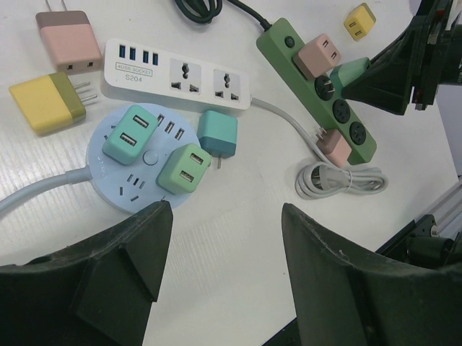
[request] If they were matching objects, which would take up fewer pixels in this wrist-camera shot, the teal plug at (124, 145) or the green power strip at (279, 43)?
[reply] the green power strip
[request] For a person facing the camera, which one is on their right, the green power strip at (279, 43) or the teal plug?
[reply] the teal plug
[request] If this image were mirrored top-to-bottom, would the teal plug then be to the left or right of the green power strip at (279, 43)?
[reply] left
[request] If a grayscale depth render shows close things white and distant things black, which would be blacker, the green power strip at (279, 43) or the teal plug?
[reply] the green power strip
